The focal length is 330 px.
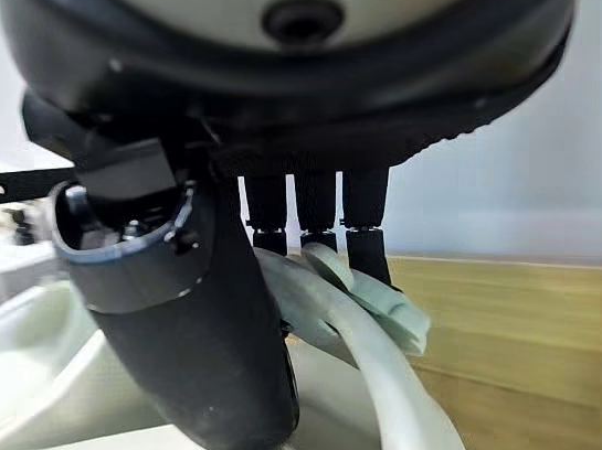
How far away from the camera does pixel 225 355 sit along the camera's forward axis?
70mm

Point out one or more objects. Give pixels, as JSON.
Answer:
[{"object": "strap", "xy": [399, 399]}]

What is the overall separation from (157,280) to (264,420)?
52 mm

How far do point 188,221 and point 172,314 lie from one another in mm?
19

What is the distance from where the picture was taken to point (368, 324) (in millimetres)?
96

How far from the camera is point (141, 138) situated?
0.06 m

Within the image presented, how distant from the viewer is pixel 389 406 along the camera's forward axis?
8.0 centimetres

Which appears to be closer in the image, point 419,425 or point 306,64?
point 306,64

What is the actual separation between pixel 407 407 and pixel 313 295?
0.127 feet

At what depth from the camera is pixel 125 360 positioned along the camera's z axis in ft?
0.23

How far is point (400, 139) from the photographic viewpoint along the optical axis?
0.07 metres

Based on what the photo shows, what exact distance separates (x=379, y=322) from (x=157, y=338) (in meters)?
0.08

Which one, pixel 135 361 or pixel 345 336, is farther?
pixel 345 336

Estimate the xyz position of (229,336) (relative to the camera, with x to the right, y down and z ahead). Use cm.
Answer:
(-1.5, 2.4, 6.9)

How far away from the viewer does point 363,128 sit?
68 millimetres

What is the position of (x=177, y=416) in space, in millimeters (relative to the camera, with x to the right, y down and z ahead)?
(-31, 48, 79)

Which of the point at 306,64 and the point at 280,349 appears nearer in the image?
the point at 306,64

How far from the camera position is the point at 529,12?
0.175 feet
